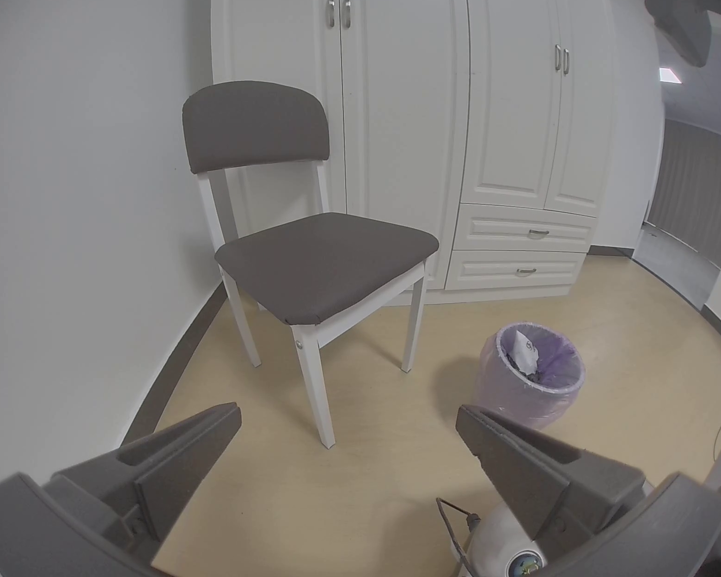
- lens-to-spot at pixel column 508, row 405 distance: 44.1 cm.
- the spot at pixel column 470, row 291 camera depth: 102.1 cm.
- the spot at pixel column 424, row 102 distance from lens: 61.1 cm.
- spatial distance the spot at pixel column 443, row 230 to the spot at pixel column 485, row 218: 17.5 cm.
- depth separation the spot at pixel column 512, row 443 to the spot at pixel column 485, row 218: 77.0 cm.
